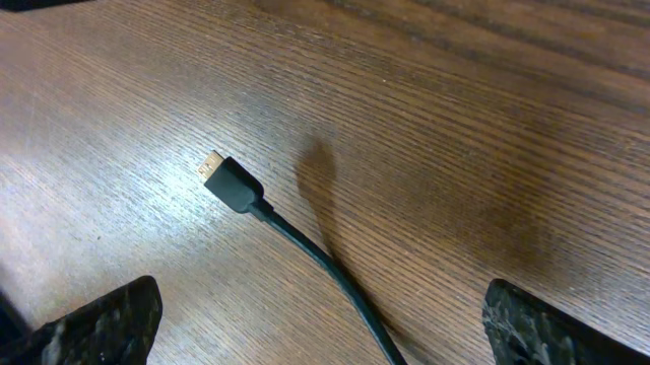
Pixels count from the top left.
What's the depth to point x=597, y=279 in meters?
About 0.099m.
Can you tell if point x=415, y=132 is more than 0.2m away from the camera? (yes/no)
No.
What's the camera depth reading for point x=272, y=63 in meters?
About 0.144m.
